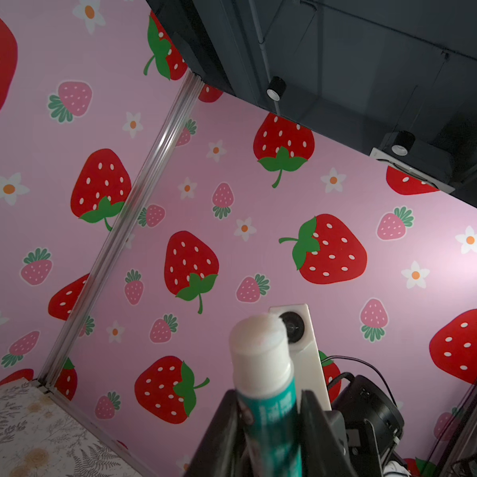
<question>What's the range from the camera to the white cap at (258, 345)? No need to be exact.</question>
<answer>7 centimetres</answer>
